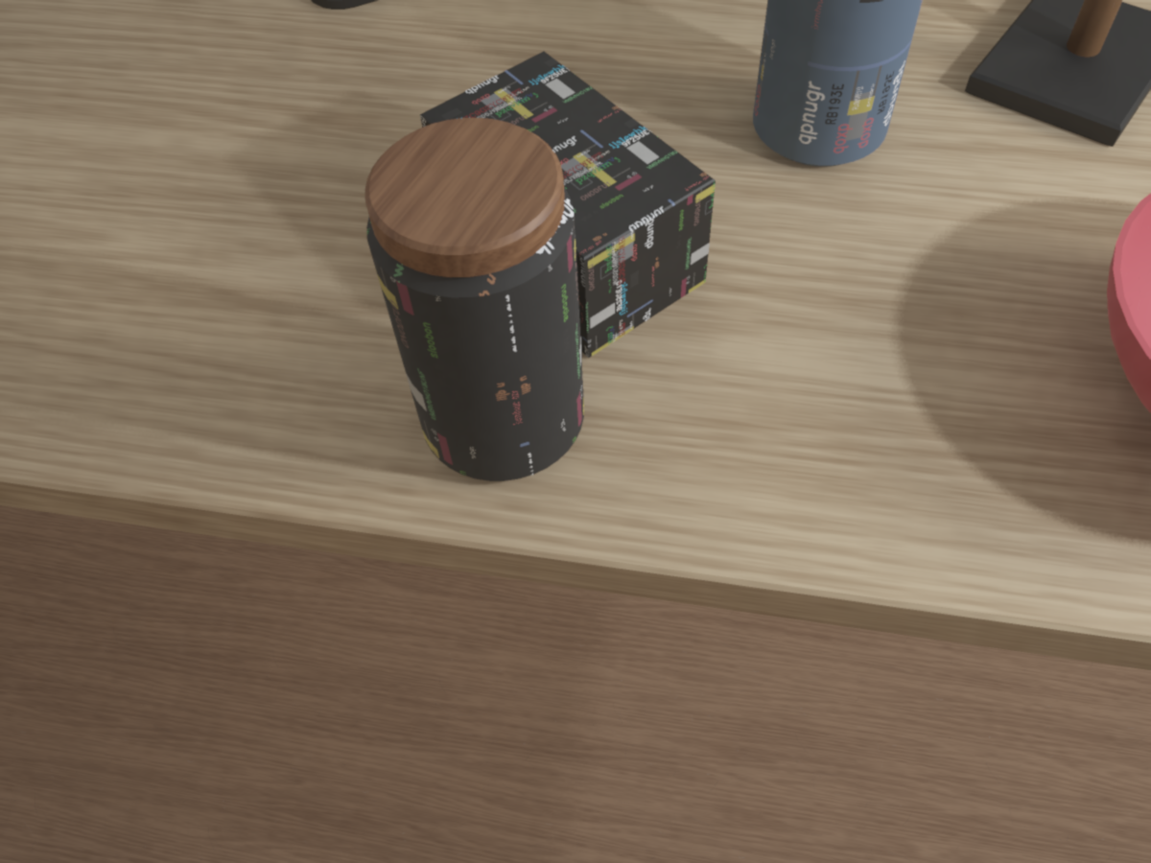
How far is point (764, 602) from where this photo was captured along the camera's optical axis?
443 millimetres

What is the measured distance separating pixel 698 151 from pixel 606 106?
102 millimetres

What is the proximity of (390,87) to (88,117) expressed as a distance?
0.188 meters

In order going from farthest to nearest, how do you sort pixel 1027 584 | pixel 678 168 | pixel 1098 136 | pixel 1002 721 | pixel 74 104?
pixel 1002 721 → pixel 74 104 → pixel 1098 136 → pixel 678 168 → pixel 1027 584

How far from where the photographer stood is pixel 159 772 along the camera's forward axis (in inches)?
48.36

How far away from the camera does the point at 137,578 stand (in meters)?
1.379

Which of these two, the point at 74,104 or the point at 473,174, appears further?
the point at 74,104

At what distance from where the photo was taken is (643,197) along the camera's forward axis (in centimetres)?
46.7

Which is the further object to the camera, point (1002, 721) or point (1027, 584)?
point (1002, 721)

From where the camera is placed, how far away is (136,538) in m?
1.415

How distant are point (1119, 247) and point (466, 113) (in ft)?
1.018

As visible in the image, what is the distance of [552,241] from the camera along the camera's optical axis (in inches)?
14.39

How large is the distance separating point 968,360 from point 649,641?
0.865 metres

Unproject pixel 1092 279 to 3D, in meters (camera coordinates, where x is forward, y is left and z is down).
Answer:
(0.521, -0.267, -0.078)

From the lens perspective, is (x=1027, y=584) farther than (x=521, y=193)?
Yes

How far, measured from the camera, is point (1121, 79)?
58.7cm

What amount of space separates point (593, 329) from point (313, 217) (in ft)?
0.625

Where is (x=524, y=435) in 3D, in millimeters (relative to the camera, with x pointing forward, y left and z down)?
(433, 22, 2)

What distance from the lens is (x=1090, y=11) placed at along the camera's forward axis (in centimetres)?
58.0

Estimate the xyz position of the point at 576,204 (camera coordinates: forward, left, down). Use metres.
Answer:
(0.465, -0.001, -0.105)

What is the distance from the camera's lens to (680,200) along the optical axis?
46.5 centimetres

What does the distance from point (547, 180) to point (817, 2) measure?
0.220 m

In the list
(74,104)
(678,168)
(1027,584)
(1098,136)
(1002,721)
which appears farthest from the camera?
(1002,721)
